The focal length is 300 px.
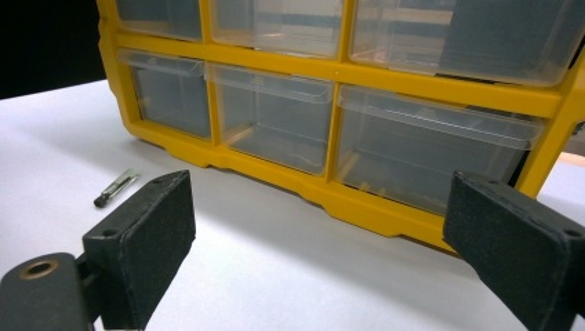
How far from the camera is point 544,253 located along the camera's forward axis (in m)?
0.064

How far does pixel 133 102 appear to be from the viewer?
0.335 m

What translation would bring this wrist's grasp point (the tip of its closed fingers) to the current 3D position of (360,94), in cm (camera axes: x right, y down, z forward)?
(3.6, -5.3, 8.5)

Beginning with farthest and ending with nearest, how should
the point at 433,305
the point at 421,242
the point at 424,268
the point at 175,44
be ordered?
1. the point at 175,44
2. the point at 421,242
3. the point at 424,268
4. the point at 433,305

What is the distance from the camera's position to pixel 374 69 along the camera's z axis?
0.620 feet

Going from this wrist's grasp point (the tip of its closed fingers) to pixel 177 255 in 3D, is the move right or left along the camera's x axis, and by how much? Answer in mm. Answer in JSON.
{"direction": "left", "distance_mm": 41}

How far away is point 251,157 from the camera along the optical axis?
28.0 cm

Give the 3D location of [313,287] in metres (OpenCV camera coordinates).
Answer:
(0.014, 0.076, 0.186)

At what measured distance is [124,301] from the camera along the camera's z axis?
63mm

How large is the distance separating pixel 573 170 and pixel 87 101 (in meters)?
0.664

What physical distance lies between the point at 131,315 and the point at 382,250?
183mm

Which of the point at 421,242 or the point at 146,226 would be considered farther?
the point at 421,242

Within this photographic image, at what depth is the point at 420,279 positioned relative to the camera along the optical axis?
0.193 meters

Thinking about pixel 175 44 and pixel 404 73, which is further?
pixel 175 44

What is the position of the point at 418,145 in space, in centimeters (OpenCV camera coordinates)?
(8.6, -1.3, 20.3)

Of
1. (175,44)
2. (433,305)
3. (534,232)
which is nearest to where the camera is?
(534,232)

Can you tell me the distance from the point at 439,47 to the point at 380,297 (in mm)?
151

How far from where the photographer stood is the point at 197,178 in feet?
0.952

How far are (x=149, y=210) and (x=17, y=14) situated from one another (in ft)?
4.365

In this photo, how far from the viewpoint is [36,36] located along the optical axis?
3.274 ft

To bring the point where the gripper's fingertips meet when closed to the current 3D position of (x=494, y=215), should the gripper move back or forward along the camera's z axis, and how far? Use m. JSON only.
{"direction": "back", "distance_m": 0.034}

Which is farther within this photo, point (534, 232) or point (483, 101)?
point (483, 101)

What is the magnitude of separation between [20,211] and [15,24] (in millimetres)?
1107

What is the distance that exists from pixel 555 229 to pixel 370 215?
0.536 ft

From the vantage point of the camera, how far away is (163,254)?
0.254 ft

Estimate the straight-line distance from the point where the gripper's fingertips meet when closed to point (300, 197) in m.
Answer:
0.155

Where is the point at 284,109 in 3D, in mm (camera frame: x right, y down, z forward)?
(-6, -45, 245)
